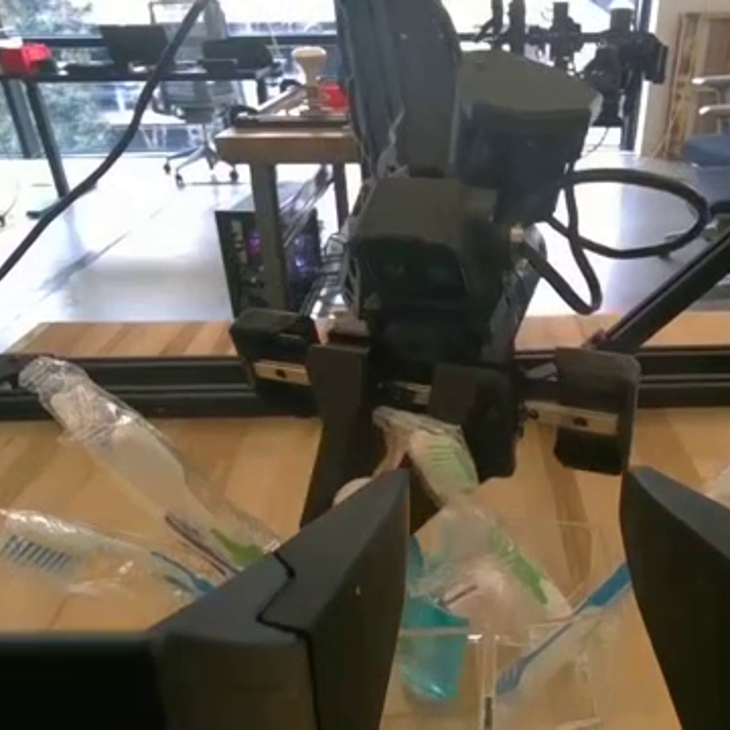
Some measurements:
By how much, and which way, is the toothbrush at (560, 647) off to the side of the gripper? Round it.
right by 3 centimetres
What's the along-axis gap between the gripper tips and the toothbrush at (560, 647)? Round it.
14 centimetres
Check the wrist cam and decide if the hand goes up or down to aim at the toothbrush at (560, 647).
down
